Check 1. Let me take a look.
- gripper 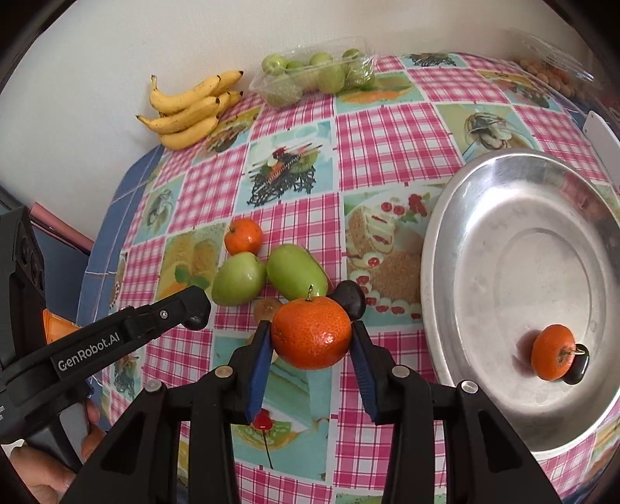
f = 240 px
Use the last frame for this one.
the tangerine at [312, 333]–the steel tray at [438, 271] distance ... 0.09 meters
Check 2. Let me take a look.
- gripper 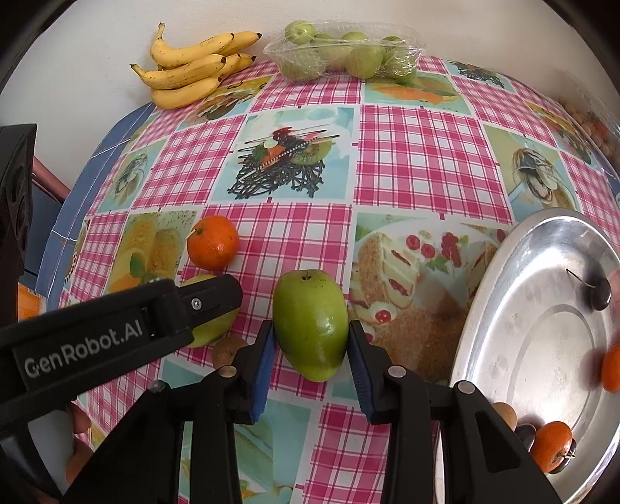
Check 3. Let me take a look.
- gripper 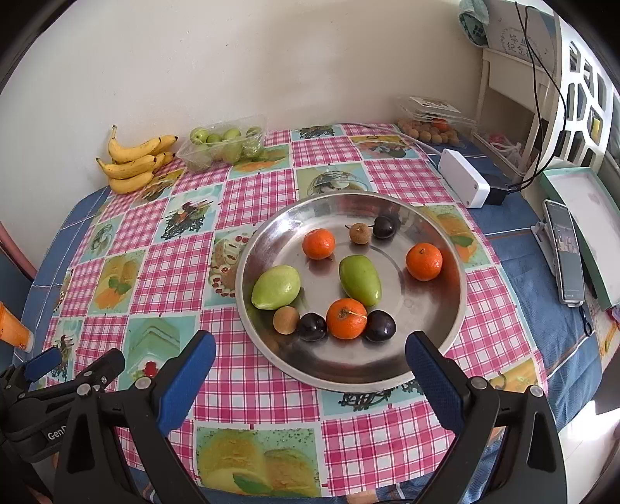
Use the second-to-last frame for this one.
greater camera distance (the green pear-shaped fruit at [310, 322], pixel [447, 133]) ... pixel [447, 133]
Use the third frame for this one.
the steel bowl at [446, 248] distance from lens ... 0.23 meters
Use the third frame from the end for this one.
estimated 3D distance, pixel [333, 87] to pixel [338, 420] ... 0.38 meters
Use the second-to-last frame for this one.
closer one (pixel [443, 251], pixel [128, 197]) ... pixel [443, 251]
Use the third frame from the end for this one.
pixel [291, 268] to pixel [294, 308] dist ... 0.06 meters
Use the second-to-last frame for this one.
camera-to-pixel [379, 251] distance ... 0.14 meters
